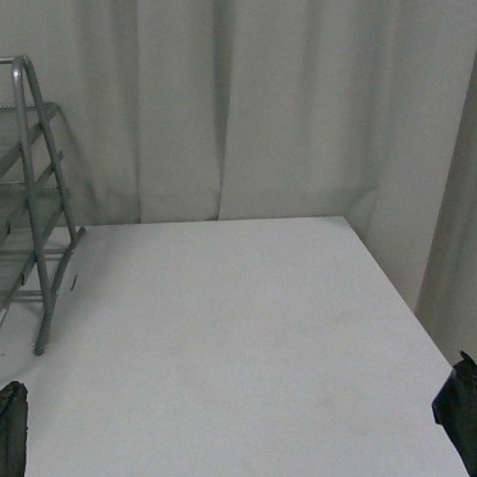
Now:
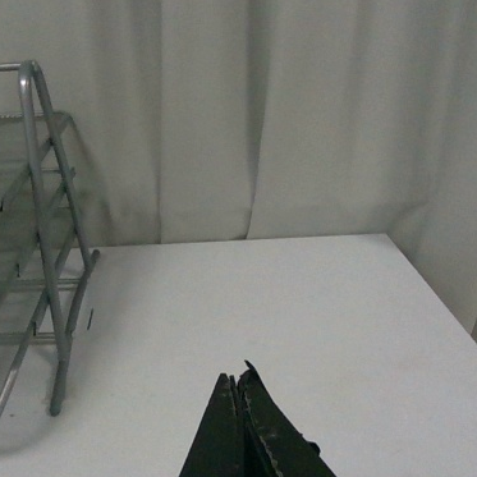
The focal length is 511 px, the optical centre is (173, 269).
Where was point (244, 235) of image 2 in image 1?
[216, 217]
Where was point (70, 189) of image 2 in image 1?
[58, 170]
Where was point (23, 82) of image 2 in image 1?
[16, 73]
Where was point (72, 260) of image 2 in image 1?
[60, 236]
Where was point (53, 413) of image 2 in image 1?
[37, 353]
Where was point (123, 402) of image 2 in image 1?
[97, 345]
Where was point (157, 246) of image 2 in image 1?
[138, 225]
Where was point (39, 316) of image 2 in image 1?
[26, 270]
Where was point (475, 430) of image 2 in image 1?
[391, 368]
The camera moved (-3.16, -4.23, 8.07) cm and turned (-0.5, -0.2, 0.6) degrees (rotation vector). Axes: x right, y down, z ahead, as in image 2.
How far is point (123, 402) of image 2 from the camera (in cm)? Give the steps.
In image 1: (97, 345)
Lens distortion: small
Without the rotation = (97, 345) rotated by (0.5, 0.2, -0.6) degrees = (100, 341)
Shift in y = 341 - 402 = -61 px
Pixels from centre = 341 - 269 = 72 px
Depth = (focal length × move down - pixels from centre × move ahead) / shift = (511 × (-4.23) - 72 × 8.07) / (-61) = (-2161.53 - 581.04) / (-61) = -2742.57 / (-61) = 45.0 cm
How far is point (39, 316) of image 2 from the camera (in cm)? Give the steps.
In image 1: (26, 270)
Lens distortion: small
Without the rotation = (26, 270) rotated by (0.5, 0.2, -0.6) degrees = (28, 267)
Shift in y = 267 - 316 = -49 px
Pixels from centre = 267 - 269 = -2 px
Depth = (focal length × move down - pixels from centre × move ahead) / shift = (511 × (-4.23) - (-2) × 8.07) / (-49) = (-2161.53 - (-16.14)) / (-49) = -2145.39 / (-49) = 43.8 cm
